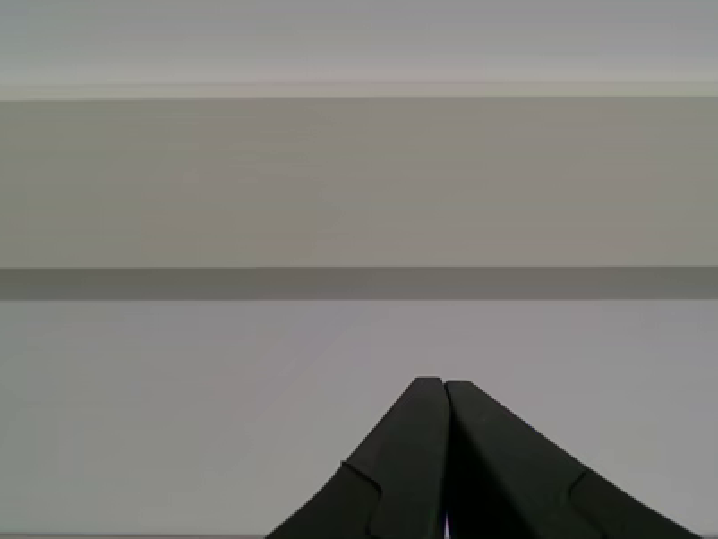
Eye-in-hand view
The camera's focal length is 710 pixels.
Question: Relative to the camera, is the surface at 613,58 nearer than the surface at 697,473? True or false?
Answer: true

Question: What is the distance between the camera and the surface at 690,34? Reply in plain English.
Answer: It's about 43.1 cm away.

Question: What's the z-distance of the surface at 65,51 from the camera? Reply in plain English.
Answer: Somewhere near 45.2 cm.

